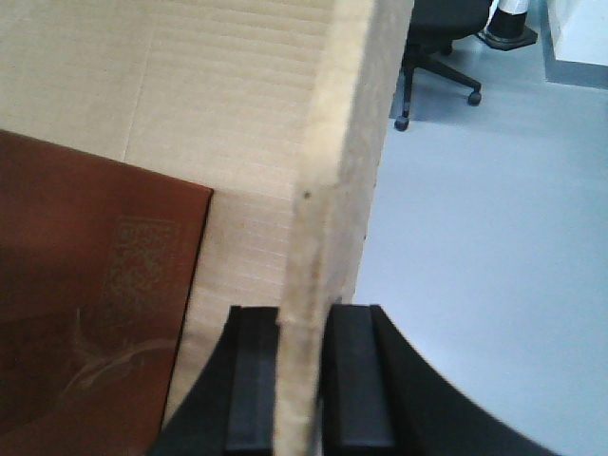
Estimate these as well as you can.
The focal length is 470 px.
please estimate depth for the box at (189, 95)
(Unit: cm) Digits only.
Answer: 28.5
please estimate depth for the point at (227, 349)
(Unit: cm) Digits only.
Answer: 9.6
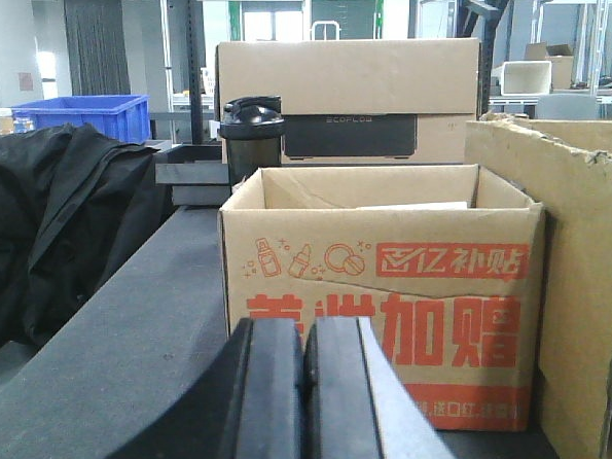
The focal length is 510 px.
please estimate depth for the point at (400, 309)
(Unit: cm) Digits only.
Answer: 32.9
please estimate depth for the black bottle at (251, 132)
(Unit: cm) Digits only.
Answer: 67.0
